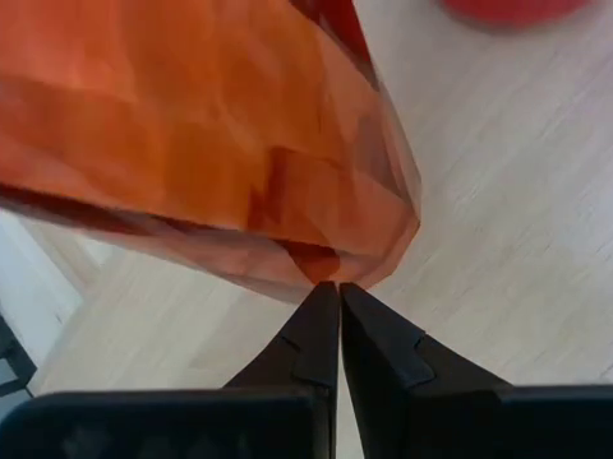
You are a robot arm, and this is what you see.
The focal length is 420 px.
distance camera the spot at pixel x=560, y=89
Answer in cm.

15 centimetres.

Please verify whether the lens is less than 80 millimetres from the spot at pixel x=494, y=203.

No.

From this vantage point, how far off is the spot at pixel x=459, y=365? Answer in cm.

7 centimetres.

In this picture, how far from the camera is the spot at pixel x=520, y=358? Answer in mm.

153 millimetres.

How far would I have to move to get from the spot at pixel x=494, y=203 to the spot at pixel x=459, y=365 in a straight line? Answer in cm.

11 centimetres.

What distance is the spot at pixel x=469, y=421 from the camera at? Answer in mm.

45 millimetres.

